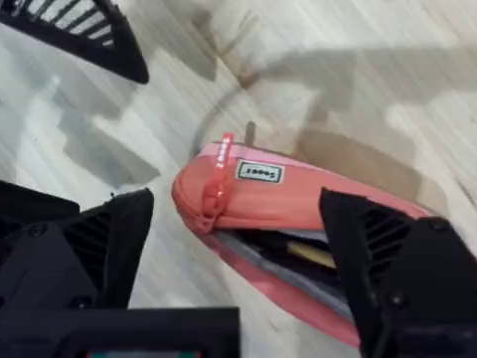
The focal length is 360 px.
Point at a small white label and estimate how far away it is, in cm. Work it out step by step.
Location: (252, 170)
Edges: (236, 168), (282, 175)
Size in pixels = √((282 − 236)² + (175 − 168)²) = 47 px
Physical size ≈ 3.6 cm
Depth = focal length × physical size ÷ size in pixels = 360 × 3.6 ÷ 47 = 27.6 cm
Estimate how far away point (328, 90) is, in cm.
29.5
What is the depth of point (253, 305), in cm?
35.6
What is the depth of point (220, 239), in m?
0.247
